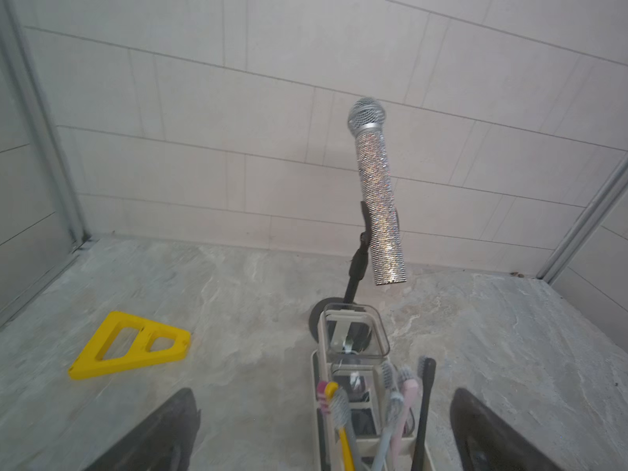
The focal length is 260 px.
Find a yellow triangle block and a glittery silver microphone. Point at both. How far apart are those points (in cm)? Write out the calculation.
Yellow triangle block: at (90, 365), depth ~ 32.1 cm
Glittery silver microphone: at (367, 112), depth ~ 32.3 cm
Difference across the image ~ 44.6 cm
Depth difference = 32.3 - 32.1 = 0.2 cm
Straight-line distance = sqrt(difference across the image**2 + depth difference**2) = sqrt(44.6**2 + 0.2**2) = 44.6 cm
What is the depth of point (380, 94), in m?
0.481
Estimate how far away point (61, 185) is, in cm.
48.5
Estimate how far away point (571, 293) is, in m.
0.686
